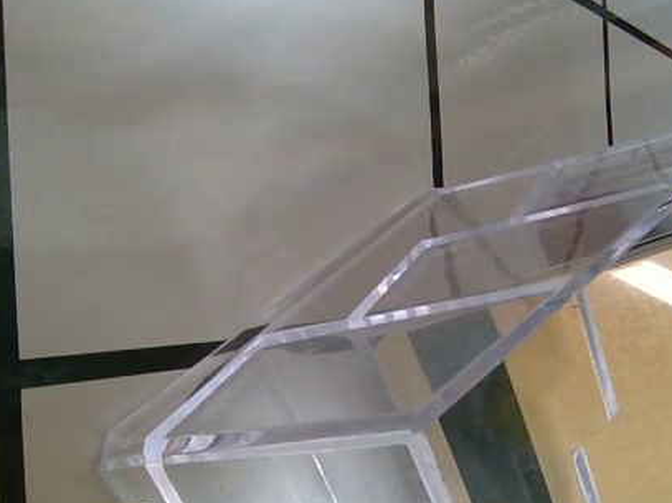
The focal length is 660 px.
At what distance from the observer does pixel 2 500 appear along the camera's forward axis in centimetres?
8.2

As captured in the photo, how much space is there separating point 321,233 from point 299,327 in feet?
0.072

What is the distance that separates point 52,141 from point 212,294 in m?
0.035

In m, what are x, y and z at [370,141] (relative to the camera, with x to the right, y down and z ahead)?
(0.007, -0.023, 0.141)

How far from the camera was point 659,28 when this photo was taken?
0.269 m

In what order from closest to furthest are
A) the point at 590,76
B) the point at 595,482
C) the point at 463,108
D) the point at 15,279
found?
the point at 15,279 → the point at 595,482 → the point at 463,108 → the point at 590,76

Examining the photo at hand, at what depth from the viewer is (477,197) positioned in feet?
0.487

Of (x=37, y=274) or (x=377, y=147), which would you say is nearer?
(x=37, y=274)

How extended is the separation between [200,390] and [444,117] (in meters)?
0.092

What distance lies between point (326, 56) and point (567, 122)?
0.340 ft

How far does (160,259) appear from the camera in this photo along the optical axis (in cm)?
10.2

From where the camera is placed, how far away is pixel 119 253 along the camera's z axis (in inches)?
3.83

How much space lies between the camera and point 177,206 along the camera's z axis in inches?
4.14

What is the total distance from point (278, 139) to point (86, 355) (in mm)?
53

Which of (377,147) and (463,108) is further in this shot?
(463,108)

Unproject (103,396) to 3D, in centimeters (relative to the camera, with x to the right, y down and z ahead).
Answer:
(-3.4, 2.1, 9.3)

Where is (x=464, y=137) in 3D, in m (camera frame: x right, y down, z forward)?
(0.032, -0.028, 0.166)

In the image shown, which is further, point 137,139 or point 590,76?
point 590,76

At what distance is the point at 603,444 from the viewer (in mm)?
105

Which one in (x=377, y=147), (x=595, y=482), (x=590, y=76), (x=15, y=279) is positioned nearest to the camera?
(x=15, y=279)

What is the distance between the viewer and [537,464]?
10.5cm

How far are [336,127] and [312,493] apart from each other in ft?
0.234

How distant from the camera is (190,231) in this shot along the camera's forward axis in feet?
0.350
